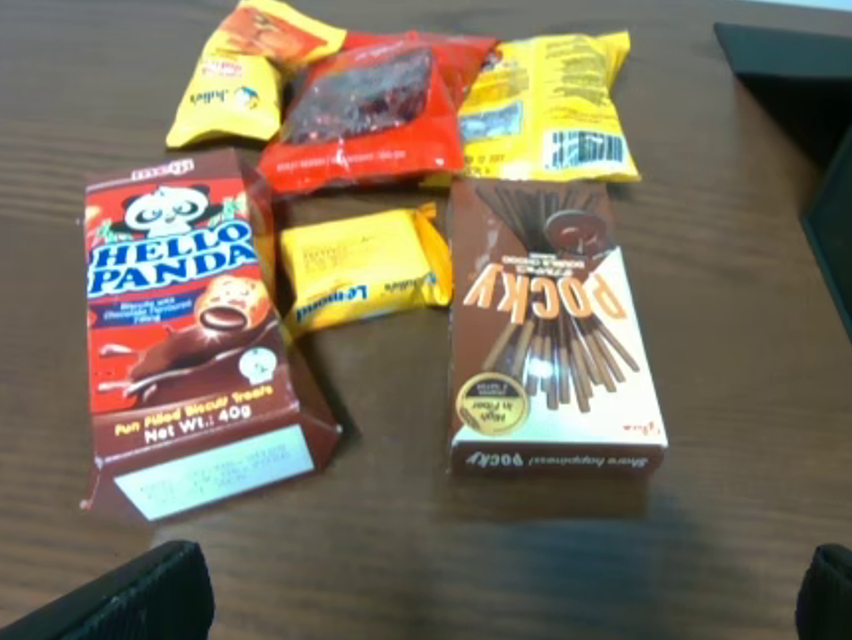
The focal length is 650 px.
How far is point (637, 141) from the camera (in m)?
0.387
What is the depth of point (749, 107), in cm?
42.6
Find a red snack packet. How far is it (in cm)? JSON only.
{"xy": [369, 131], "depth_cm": 30.7}
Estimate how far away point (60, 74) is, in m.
0.380
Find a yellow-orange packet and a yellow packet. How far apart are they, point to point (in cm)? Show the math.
Yellow-orange packet: pixel (268, 40), depth ≈ 36.4 cm
Yellow packet: pixel (365, 262), depth ≈ 26.4 cm
Difference in the image plane ≈ 16.0 cm
Depth difference = 36.4 - 26.4 = 10.0 cm
Straight-line distance = √(difference in the image plane² + depth difference²) = √(16.0² + 10.0²) = 18.9 cm
